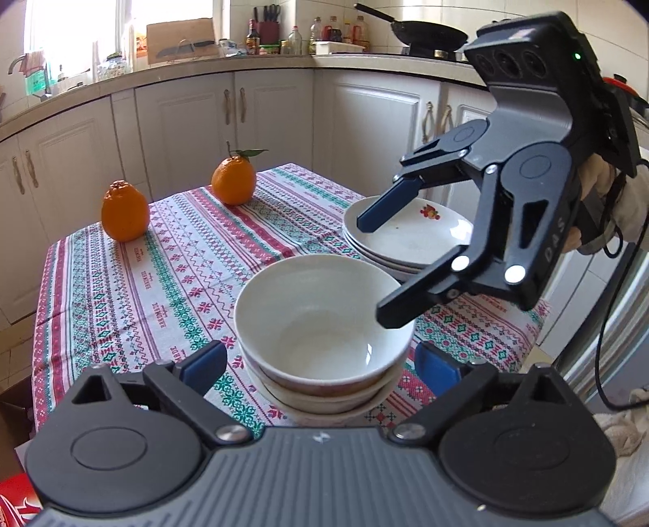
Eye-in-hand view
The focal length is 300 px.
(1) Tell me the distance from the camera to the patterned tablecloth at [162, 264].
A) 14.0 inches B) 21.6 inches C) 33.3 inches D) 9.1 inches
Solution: A)
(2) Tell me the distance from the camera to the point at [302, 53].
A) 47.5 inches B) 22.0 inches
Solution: A)
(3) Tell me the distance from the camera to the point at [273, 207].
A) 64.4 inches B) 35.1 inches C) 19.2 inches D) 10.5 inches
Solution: C)
